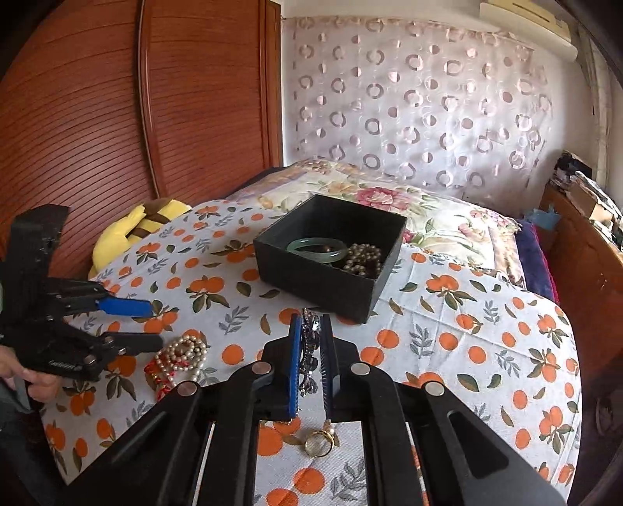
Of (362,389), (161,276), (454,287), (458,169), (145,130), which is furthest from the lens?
(458,169)

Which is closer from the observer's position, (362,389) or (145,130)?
(362,389)

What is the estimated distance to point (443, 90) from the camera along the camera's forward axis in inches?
50.12

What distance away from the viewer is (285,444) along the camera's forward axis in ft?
0.44

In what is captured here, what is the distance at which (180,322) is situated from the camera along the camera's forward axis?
21.9cm

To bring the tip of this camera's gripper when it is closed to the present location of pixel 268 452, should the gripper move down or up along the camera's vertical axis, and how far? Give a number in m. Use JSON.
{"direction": "down", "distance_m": 0.097}

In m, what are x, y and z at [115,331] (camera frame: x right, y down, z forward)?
(-0.225, 0.080, 0.201)

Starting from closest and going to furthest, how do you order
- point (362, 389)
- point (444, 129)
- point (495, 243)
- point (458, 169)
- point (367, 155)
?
1. point (362, 389)
2. point (495, 243)
3. point (444, 129)
4. point (458, 169)
5. point (367, 155)

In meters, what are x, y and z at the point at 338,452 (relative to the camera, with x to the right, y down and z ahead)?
(0.020, 0.133, 0.129)

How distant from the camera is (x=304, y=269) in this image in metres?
0.21

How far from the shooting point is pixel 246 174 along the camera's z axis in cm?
121.3

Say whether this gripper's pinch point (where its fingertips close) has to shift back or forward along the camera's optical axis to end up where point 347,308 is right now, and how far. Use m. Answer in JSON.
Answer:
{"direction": "forward", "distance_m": 0.086}

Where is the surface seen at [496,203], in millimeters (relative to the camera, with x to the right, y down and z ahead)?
(1572, -500, 1526)

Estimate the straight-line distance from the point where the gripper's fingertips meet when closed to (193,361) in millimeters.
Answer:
127

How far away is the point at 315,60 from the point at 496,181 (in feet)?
6.08

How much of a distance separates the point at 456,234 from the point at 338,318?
861mm

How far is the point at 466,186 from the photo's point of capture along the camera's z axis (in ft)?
5.34

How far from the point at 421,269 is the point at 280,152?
7.549ft

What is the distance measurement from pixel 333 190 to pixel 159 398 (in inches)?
44.37

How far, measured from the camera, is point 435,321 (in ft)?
0.71

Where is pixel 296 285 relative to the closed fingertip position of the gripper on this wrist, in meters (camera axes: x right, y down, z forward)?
(-0.015, -0.014, 0.107)

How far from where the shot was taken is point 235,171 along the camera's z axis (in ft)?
3.71

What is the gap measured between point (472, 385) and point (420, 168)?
200.2cm

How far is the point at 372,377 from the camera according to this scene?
0.07 meters

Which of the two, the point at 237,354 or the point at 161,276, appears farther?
the point at 161,276

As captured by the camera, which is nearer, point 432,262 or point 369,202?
point 432,262

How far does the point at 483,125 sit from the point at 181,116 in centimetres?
199.3
